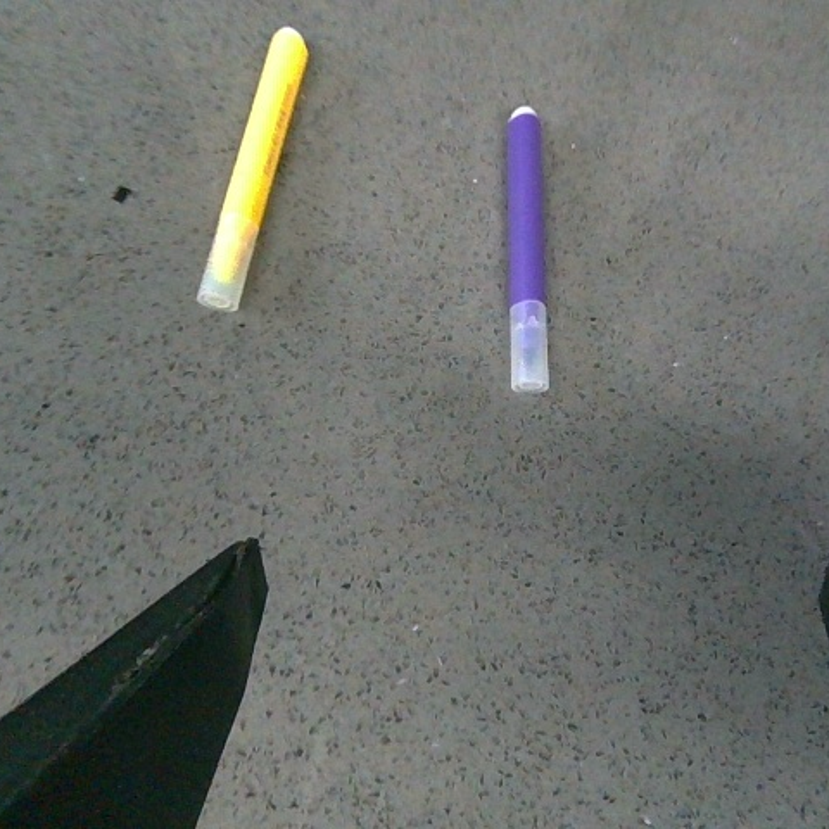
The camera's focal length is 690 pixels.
(1) Dragging a cursor across the photo from the left edge to the right edge, which would it pass first, the purple pen located at (525, 130) or the yellow marker located at (278, 85)?
Solution: the yellow marker
(2) If this photo were rotated 90 degrees clockwise, would the yellow marker located at (278, 85) be above or below the purple pen located at (525, 130)?
Solution: above
